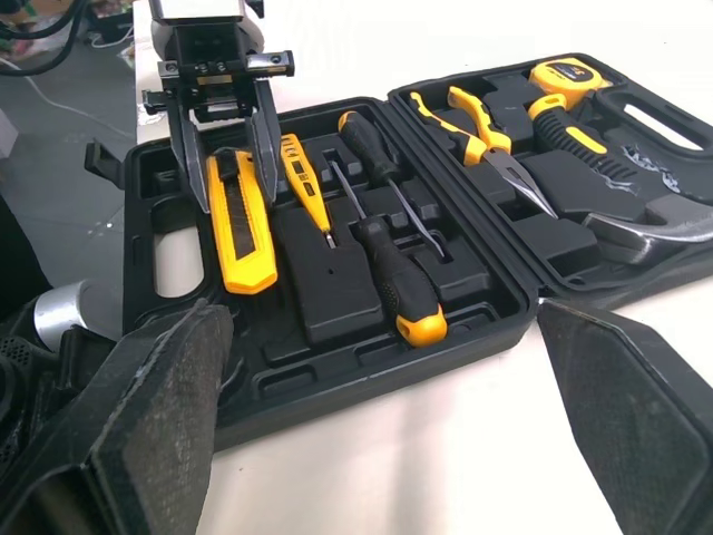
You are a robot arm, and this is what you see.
Point (x=217, y=90) or point (x=218, y=338): which one is farther away from the camera?
Point (x=217, y=90) is more distant.
What's the distance between point (x=218, y=338) and point (x=217, y=90)?
The distance is about 20.2cm.
Find the real distance, not the image one, between point (x=426, y=479) and point (x=338, y=382).
5.4cm
Report the depth value at point (x=426, y=479).
Roughly 18.0cm from the viewpoint.
How far away does point (x=216, y=158) sit from the point where this was shot?
Somewhere near 26.2cm.
How far is point (x=216, y=158) away from point (x=199, y=153)?
Approximately 1.4cm.
From where this photo was taken, how far away is point (x=338, y=382)?
The camera is 18.9cm from point (x=338, y=382).
What is the depth value of point (x=324, y=224)?
I'd estimate 25.8cm.
